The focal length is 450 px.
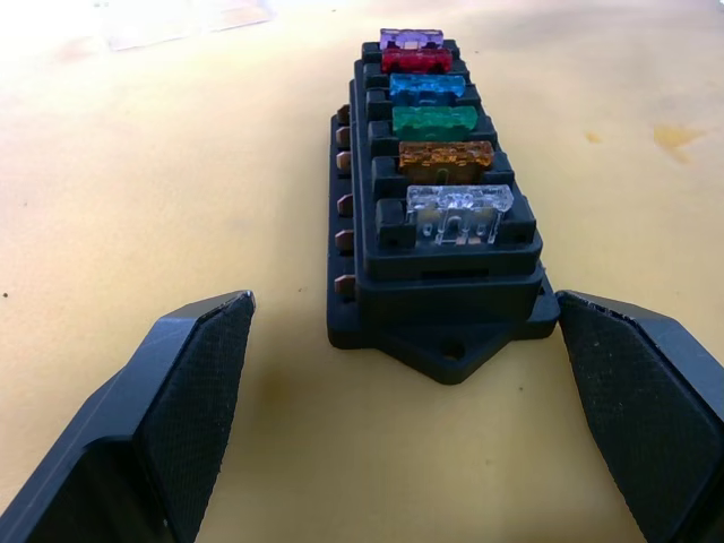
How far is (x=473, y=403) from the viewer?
0.097 metres

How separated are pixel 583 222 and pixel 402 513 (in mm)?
99

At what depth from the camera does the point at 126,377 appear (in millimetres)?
64

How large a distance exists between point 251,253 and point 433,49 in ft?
0.284

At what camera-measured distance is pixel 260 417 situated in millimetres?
94

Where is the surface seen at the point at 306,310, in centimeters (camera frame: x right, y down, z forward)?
(-1.4, 1.0, 11.4)

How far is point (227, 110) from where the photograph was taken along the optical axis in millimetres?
189

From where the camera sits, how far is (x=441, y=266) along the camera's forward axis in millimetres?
91

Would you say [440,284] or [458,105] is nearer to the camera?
[440,284]

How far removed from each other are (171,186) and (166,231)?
0.025 meters

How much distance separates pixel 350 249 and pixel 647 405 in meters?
0.068

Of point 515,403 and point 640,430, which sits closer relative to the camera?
point 640,430

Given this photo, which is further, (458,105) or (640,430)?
(458,105)

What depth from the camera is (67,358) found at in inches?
4.15

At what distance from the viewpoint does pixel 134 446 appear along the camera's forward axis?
0.057 metres

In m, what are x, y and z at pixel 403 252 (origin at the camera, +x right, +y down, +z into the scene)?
(0.009, -0.004, 0.091)

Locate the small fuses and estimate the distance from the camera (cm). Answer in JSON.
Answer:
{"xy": [436, 126], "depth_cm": 11.1}

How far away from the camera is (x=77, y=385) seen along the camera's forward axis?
100mm
